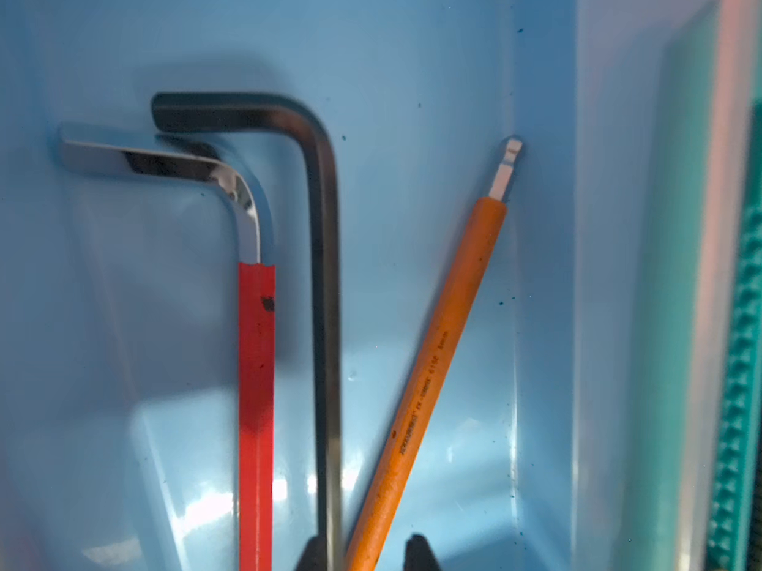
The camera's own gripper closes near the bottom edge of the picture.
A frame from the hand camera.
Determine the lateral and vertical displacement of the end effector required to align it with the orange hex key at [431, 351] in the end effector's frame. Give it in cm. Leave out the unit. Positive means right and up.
(2.7, 1.5)
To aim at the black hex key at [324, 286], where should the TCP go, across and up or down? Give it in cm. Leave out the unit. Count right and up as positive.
(-1.0, 4.2)
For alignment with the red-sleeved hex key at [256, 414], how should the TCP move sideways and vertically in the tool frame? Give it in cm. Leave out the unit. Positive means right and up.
(-3.1, 1.0)
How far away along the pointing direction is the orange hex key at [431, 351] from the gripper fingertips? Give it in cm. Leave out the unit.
6.7
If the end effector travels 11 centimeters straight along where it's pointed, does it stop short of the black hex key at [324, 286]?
No.
